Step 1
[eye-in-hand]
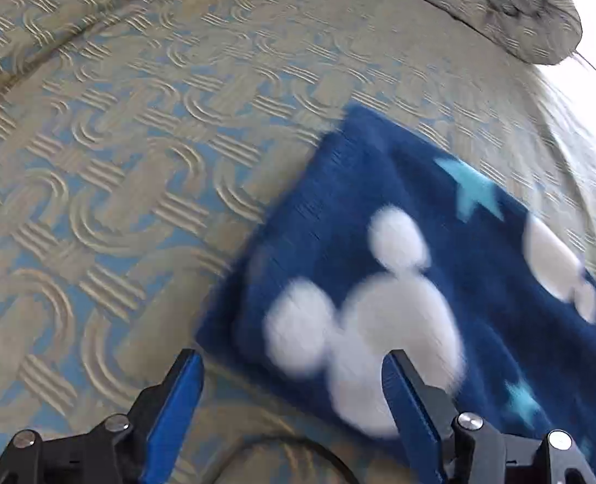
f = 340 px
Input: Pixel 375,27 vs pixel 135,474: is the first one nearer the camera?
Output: Nope
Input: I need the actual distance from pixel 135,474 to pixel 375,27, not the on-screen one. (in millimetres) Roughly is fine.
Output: Going straight from pixel 135,474 to pixel 375,27 covers 474 mm.
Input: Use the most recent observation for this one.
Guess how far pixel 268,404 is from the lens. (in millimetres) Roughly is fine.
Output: In camera coordinates, pixel 268,404 has a depth of 143 mm.
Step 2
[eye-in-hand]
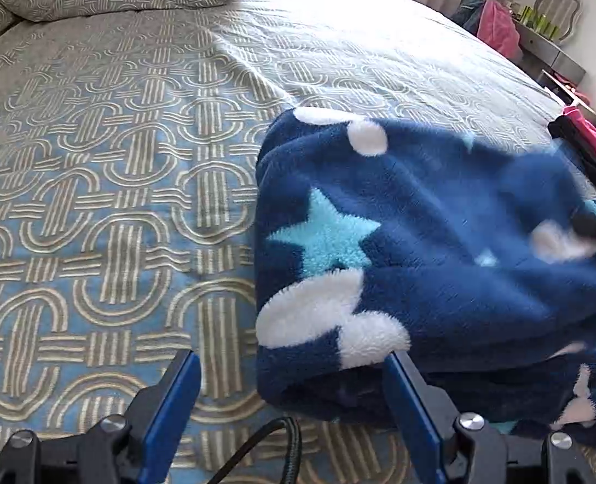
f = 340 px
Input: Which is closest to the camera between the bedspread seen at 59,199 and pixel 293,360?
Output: Between the bedspread seen at 59,199 and pixel 293,360, the one closer to the camera is pixel 293,360.
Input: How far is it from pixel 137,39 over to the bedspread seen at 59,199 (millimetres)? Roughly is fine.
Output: As the crow flies, pixel 137,39 to the bedspread seen at 59,199 is 349 mm.
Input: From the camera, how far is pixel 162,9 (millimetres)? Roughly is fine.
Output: The estimated depth of pixel 162,9 from the camera is 528 mm.
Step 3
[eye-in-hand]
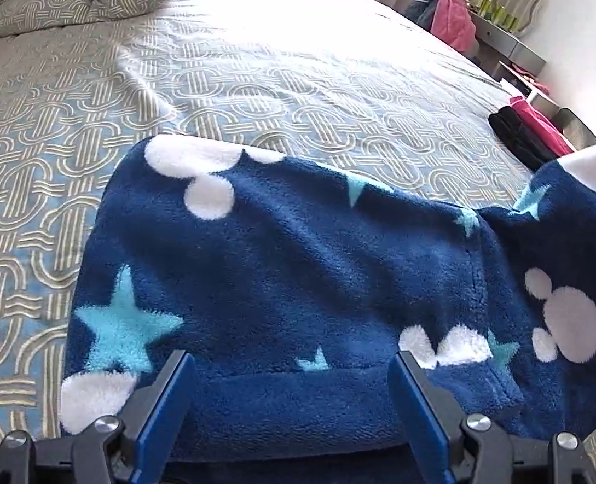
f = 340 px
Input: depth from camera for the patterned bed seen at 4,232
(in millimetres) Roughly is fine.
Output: The patterned bed seen at 4,232 has a depth from the camera of 187 mm.
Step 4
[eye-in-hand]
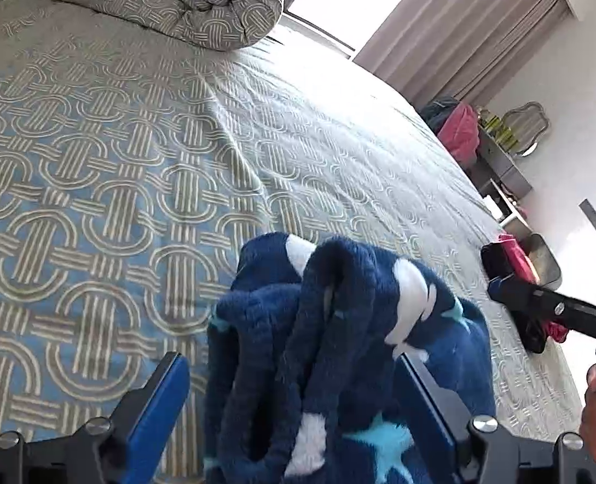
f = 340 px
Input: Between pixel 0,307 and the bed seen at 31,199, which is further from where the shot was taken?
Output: Comparing how far the bed seen at 31,199 and pixel 0,307 are from the camera, the farther is the bed seen at 31,199.
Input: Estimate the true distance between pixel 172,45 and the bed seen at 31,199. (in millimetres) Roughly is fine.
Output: Pixel 172,45 and the bed seen at 31,199 are 439 mm apart.
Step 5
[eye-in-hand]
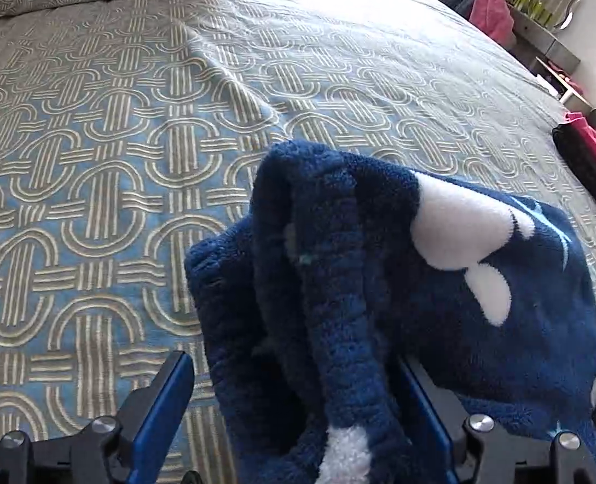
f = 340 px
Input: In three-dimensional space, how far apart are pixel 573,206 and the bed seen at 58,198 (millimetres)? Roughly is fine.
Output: Between pixel 573,206 and the bed seen at 58,198, the distance is 588 mm.
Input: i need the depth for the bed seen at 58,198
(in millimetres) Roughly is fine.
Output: In camera coordinates, the bed seen at 58,198 has a depth of 201 mm.
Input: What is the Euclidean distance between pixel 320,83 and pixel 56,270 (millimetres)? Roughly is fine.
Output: A straight line from pixel 320,83 to pixel 56,270 would be 301 mm long.
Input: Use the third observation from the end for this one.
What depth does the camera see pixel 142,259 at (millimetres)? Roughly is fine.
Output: Pixel 142,259 sits 142 mm from the camera.
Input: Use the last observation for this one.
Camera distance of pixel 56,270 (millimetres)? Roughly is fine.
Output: Pixel 56,270 sits 173 mm from the camera.
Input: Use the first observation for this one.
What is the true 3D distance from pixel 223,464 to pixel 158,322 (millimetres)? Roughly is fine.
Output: The distance separating pixel 223,464 and pixel 158,322 is roughly 77 mm.
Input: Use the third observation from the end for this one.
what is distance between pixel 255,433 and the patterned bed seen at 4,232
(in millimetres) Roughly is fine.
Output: A string stretched from pixel 255,433 to the patterned bed seen at 4,232 would measure 238 mm.
